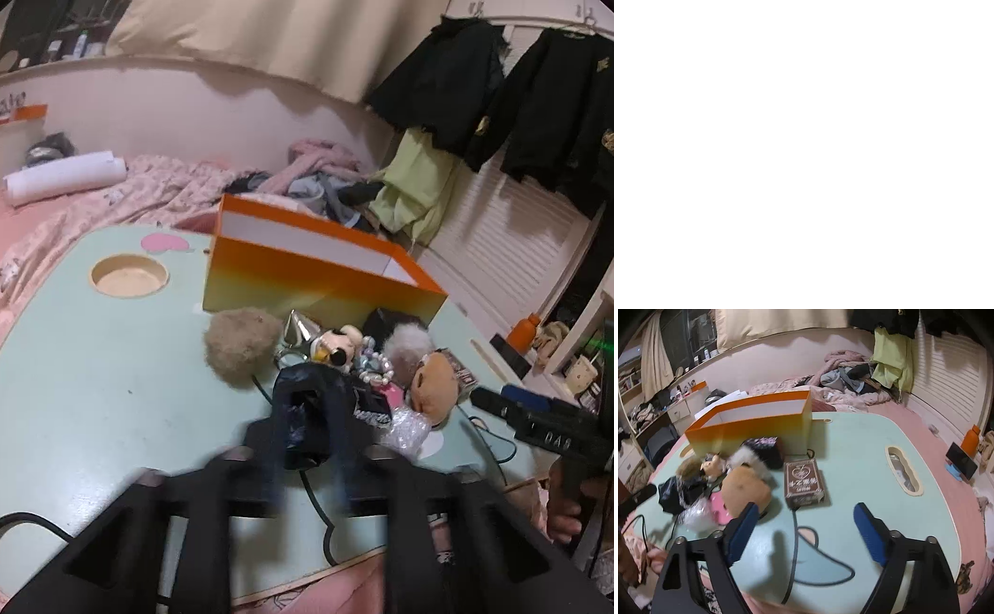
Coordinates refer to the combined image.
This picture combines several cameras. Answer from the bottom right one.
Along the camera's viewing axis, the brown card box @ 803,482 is 14.5 cm out.
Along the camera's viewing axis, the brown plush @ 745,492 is 12.5 cm out.
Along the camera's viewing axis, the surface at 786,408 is 27.5 cm out.
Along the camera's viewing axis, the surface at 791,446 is 19.9 cm out.
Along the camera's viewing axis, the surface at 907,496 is 13.7 cm out.
